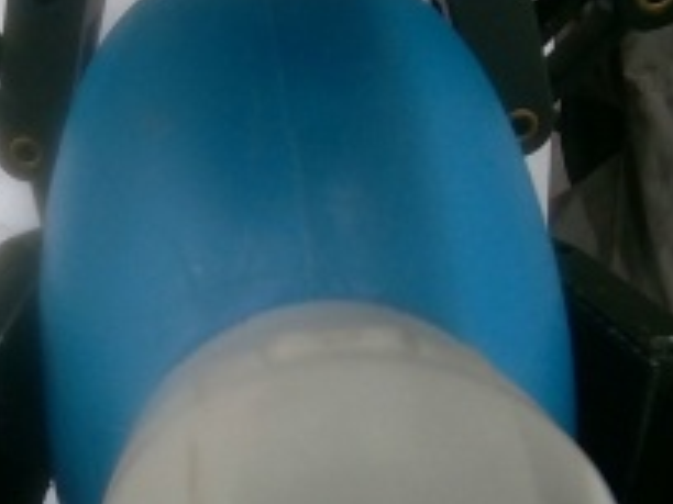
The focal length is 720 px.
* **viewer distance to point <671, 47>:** 48.3 cm
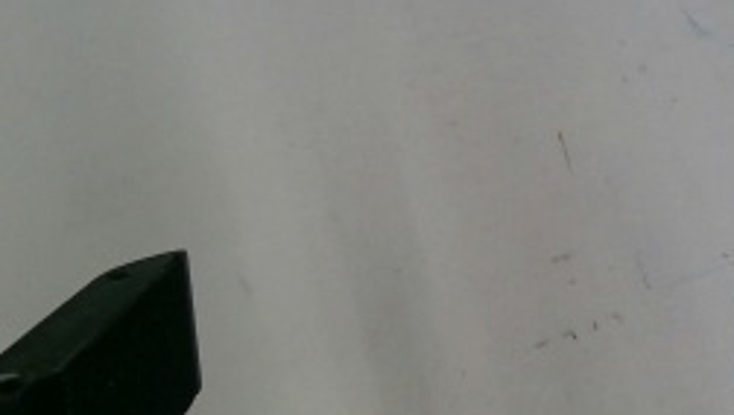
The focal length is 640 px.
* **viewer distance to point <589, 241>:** 22.6 cm
